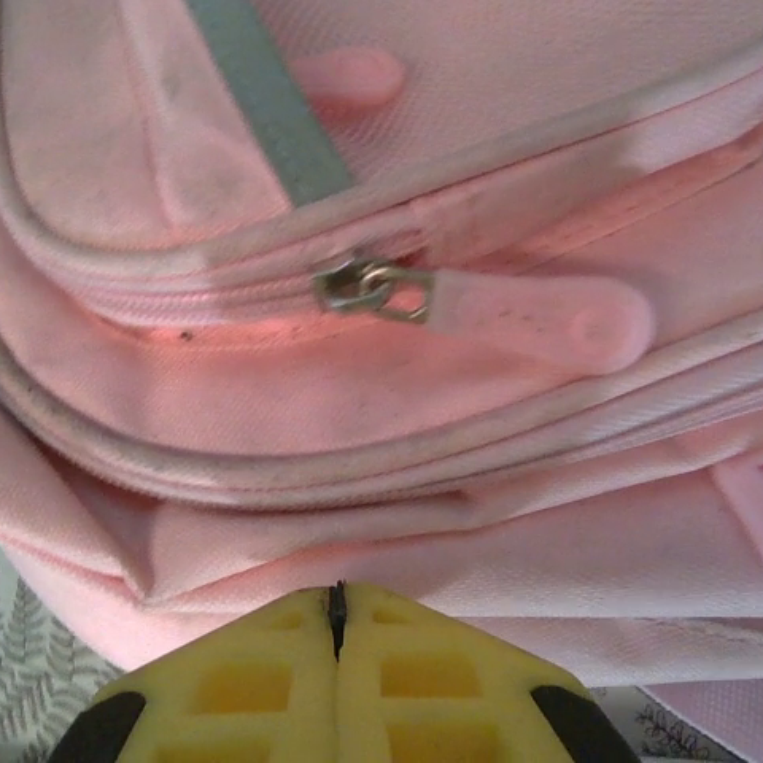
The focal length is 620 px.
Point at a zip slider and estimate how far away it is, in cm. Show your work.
Pixel: (585, 325)
Edges: (321, 304), (654, 330)
Apparent span = sqrt((654 - 321)**2 + (330 - 304)**2) = 334 px
Real span ~ 5.3 cm
Depth = focal length * real span / apparent span = 620 * 5.3 / 334 = 9.8 cm
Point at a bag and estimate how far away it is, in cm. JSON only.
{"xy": [472, 401], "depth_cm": 10.3}
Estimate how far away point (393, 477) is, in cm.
10.4
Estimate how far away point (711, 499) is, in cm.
10.9
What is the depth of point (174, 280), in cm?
10.1
